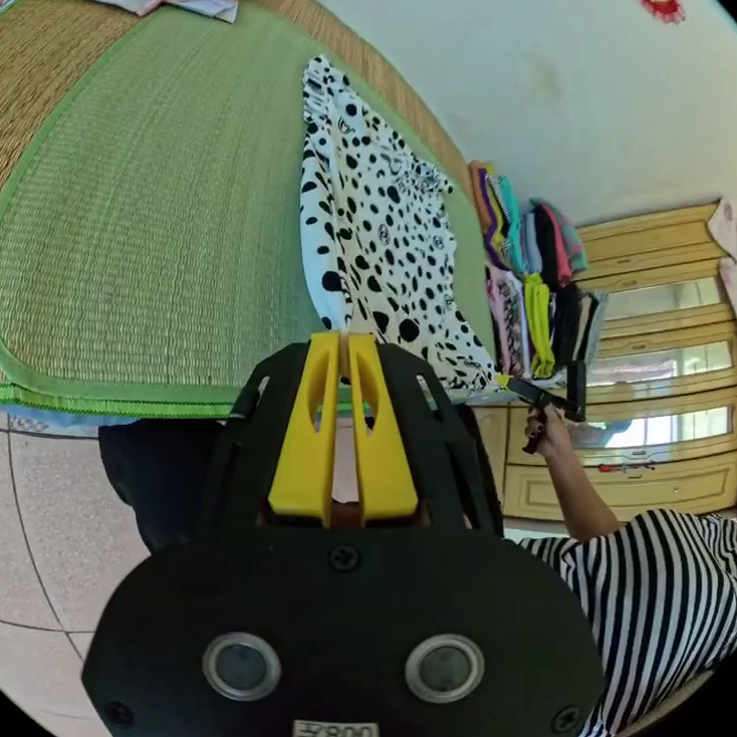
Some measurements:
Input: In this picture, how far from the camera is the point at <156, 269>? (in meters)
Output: 0.204
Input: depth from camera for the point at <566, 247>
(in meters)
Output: 1.317
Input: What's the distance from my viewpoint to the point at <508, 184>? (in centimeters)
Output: 110.3
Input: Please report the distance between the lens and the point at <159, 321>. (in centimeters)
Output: 20.6
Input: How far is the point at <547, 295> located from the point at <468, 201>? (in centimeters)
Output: 52.2
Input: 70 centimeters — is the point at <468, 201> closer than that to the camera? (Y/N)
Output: N
